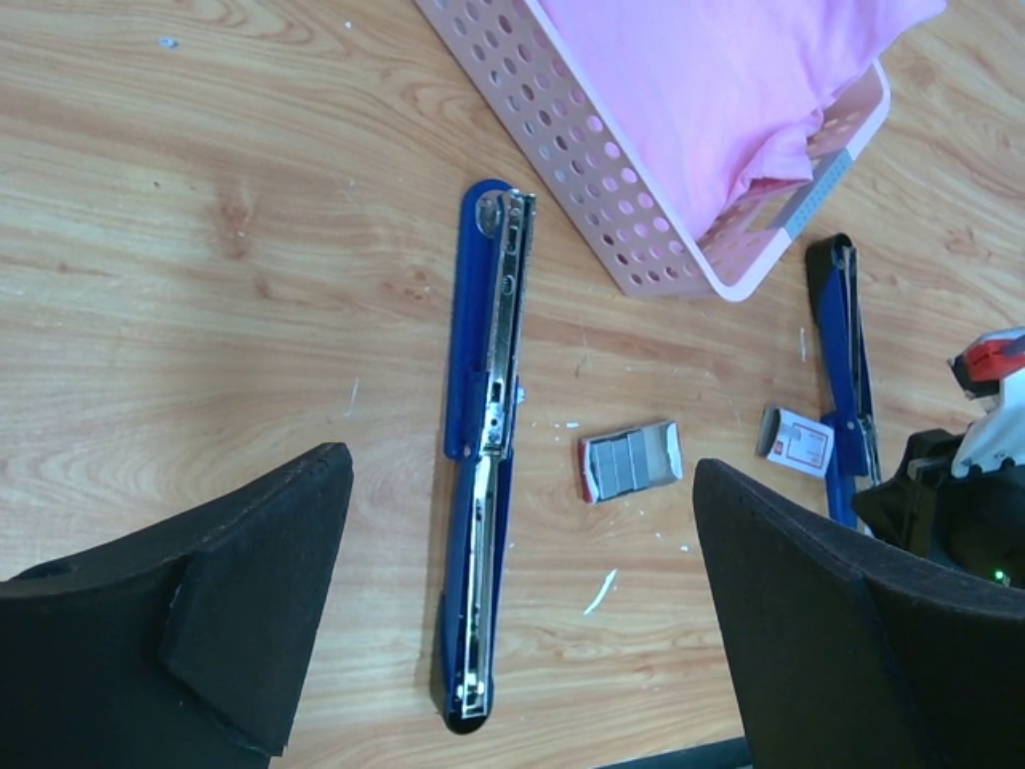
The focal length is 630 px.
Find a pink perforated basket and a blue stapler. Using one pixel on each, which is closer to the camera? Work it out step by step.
Pink perforated basket: pixel (506, 44), depth ≈ 29.7 cm
Blue stapler: pixel (497, 220), depth ≈ 33.0 cm
Compare the depths: 29.7 < 33.0
Closer: pink perforated basket
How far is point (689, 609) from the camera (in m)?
0.425
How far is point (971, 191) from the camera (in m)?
0.605
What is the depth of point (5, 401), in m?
0.245
